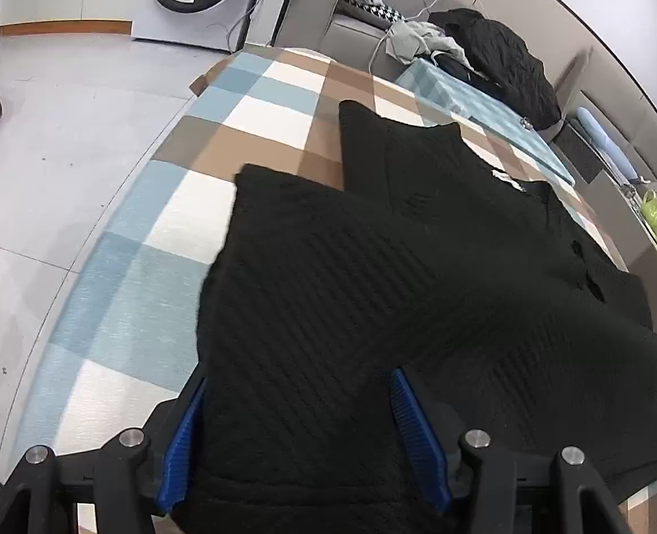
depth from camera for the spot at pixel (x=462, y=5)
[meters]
1.72
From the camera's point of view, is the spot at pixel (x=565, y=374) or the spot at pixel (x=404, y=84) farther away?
spot at pixel (x=404, y=84)
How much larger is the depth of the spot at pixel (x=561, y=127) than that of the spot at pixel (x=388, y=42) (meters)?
0.95
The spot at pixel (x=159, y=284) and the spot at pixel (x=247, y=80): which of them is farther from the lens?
spot at pixel (x=247, y=80)
